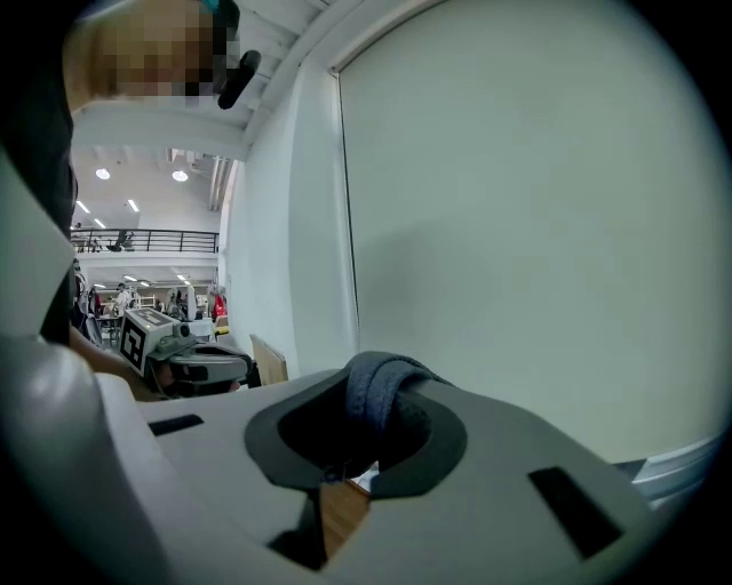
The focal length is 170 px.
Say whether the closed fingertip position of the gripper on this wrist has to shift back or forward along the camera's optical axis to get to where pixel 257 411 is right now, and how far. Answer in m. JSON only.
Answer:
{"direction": "back", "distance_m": 0.053}

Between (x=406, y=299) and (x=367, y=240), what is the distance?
9.22 inches

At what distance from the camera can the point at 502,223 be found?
11.38 inches

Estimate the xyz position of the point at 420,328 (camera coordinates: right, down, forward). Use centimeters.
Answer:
(14.6, 10.6, 43.1)

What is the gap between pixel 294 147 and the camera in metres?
0.499

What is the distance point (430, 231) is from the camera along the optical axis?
1.332 feet

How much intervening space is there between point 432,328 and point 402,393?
0.368m

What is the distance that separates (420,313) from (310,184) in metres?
0.553

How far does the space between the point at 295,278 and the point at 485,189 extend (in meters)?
0.531

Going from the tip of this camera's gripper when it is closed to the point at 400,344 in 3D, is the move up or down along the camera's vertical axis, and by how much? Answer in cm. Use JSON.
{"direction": "down", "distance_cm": 10.8}

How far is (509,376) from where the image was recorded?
0.905 ft

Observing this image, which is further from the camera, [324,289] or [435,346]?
[324,289]

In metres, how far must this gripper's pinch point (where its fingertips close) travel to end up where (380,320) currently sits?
0.423

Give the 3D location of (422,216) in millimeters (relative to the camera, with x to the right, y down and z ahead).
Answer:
(152, -187, 419)

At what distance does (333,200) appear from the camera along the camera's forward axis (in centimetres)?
60.4

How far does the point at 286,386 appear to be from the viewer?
0.075 metres

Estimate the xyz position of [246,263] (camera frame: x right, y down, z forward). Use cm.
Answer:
(-72.7, -15.3, 94.4)

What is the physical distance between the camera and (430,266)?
40.9cm

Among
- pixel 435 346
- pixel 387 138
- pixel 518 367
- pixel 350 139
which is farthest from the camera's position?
pixel 350 139

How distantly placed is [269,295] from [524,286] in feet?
2.475

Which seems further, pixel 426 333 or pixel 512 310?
pixel 426 333

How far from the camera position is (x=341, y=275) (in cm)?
60.0

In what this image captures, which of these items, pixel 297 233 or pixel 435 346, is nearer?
pixel 435 346

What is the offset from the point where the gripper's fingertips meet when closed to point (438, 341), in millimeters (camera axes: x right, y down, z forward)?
(190, 78, 289)

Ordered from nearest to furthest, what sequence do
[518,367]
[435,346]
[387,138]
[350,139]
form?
1. [518,367]
2. [435,346]
3. [387,138]
4. [350,139]

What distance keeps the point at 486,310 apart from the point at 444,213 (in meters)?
0.245

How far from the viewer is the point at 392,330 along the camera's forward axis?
1.616 feet
